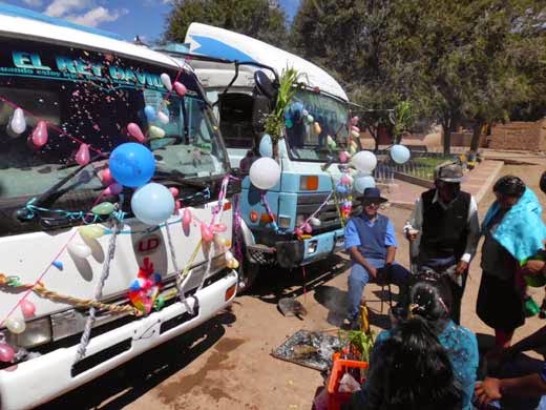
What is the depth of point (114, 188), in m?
2.436
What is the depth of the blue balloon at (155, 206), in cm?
235.9
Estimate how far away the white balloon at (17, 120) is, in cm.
215.6
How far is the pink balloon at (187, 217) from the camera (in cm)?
287.5
